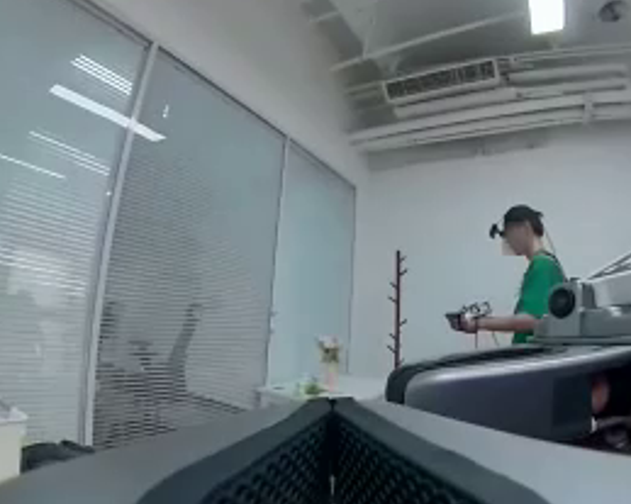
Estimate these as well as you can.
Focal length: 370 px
Operator: How much further from the camera does pixel 622,125 appear to be than pixel 157,213? Report lengths in meters. A rough figure will do. Digits only.
Robot: 0.9
Operator: How much further from the camera does pixel 451,54 appear to be than pixel 498,81? Report lengths in meters. A rough figure will do. Digits only.
Robot: 0.5
Operator: How much further from the camera does pixel 468,193 appear to be than pixel 28,137? Report lengths in meters. A rough figure will do. Digits only.
Robot: 1.9
Operator: What's the camera's distance to pixel 400,346? Report lengths in meters. A rough figure will do. Digits only.
Robot: 2.9
Operator: How much is the distance from pixel 451,54 to pixel 400,346? Report lengths in meters. A rough figure will do. Digits only.
Robot: 2.5
Operator: Quick check: how far is pixel 468,193 from pixel 157,213? Report lengths in meters. A rough figure will do. Digits only.
Robot: 2.4
